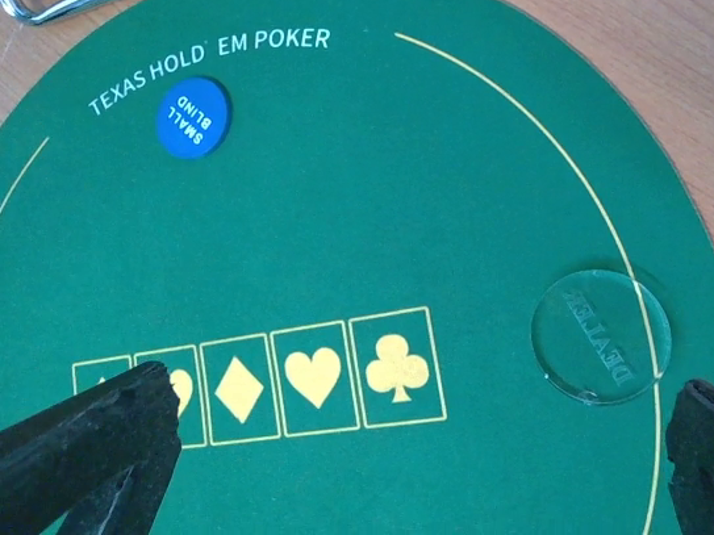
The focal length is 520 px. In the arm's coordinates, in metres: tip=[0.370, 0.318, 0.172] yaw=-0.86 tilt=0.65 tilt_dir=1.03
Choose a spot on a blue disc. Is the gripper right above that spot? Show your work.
Blue disc: at (193, 113)
Going straight down, the gripper lands at: (506, 323)
Offset right in the picture ≈ -0.175 m
Offset up in the picture ≈ 0.117 m
Picture right, in the arm's axes = (cos(yaw), sin(yaw)) = (cos(-0.86), sin(-0.86)) = (0.652, -0.758)
Picture up, in the arm's axes = (-sin(yaw), cos(yaw)) = (0.758, 0.652)
Move = offset right * picture right + offset up * picture up = -0.175 * (0.652, -0.758) + 0.117 * (0.758, 0.652) = (-0.025, 0.209) m
Goal = tip + move = (0.370, 0.318) + (-0.025, 0.209) = (0.345, 0.527) m
Length of the move = sqrt((-0.025)^2 + 0.209^2) = 0.210 m
Lined up (within 0.02 m)? 0.210 >= 0.02, so no
